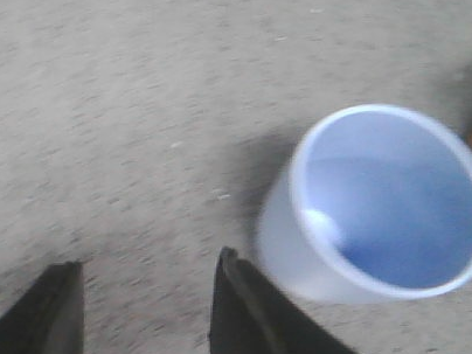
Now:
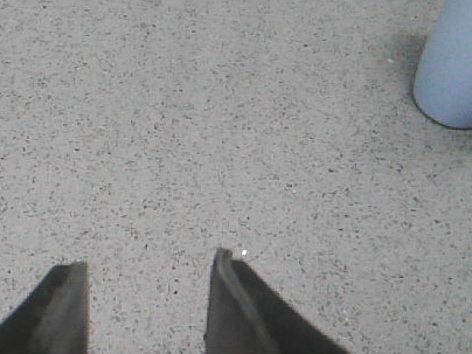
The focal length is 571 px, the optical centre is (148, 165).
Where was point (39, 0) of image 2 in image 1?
out of view
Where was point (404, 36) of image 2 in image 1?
[239, 147]
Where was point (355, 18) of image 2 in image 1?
[174, 129]
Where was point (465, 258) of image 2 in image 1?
out of view
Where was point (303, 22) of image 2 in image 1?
[106, 157]
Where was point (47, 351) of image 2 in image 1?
on the gripper
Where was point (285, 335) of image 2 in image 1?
on the gripper
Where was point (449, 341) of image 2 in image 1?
out of view
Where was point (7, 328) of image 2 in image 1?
on the gripper
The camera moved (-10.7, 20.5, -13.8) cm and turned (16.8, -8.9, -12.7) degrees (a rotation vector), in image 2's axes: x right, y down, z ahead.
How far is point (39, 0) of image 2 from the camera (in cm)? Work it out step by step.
In image 1: out of view, so can't triangulate
Depth ≈ 45.6 cm
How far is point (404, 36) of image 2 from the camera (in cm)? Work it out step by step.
In image 1: (239, 147)
Lens distortion: small
With the camera's turn undone = (239, 147) rotated by (-16.8, 8.9, 12.7) degrees = (321, 353)
Shift in y = 353 - 36 = 317 px
Pixels from centre = 353 - 165 = 188 px
Depth = (focal length · move down - pixels from centre · move ahead) / shift = (571 · 20.5 - 188 · (-13.8)) / 317 = (11705.5 - (-2594.4)) / 317 = 14299.9 / 317 = 45.1 cm
